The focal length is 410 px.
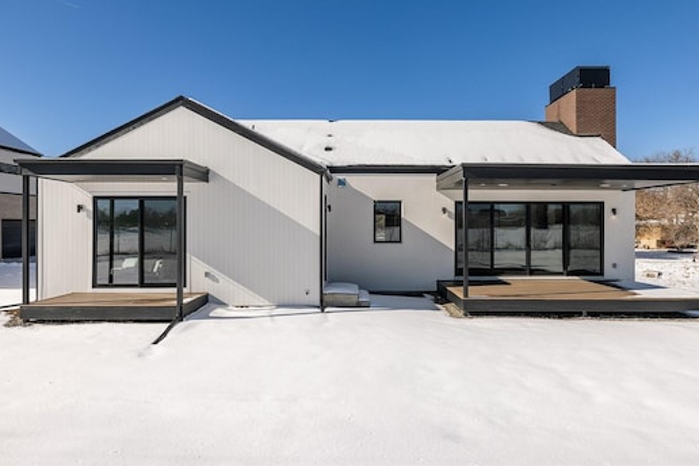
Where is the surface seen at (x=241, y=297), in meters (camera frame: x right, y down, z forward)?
(-2.20, 1.31, 8.53)

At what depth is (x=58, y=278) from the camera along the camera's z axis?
8.81m

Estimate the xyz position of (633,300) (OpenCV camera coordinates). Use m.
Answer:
(5.58, 1.31, 7.80)

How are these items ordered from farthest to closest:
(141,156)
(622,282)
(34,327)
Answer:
(622,282)
(141,156)
(34,327)

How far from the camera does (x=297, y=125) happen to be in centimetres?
1378

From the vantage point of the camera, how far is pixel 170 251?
8.82 meters

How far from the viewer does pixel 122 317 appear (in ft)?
24.5

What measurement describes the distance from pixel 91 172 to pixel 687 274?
19.2 metres

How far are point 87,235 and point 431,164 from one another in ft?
26.8

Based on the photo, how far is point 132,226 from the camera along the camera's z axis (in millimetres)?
8844

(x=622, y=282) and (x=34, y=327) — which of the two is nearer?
(x=34, y=327)

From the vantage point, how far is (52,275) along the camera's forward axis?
8.78 m

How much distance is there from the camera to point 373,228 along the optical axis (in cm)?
1065

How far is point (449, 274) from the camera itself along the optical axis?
10580 millimetres

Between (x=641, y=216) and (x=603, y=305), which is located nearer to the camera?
(x=603, y=305)

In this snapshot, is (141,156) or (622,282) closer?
(141,156)

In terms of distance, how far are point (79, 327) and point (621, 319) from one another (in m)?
9.98

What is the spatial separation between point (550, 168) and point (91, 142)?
9.32m

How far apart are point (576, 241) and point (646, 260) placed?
1334 centimetres

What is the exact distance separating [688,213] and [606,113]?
16895 mm

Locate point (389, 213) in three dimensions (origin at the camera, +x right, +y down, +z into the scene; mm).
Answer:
(1076, -532, 10670)

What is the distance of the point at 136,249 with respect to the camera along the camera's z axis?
349 inches

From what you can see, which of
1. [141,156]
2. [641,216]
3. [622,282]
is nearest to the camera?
[141,156]
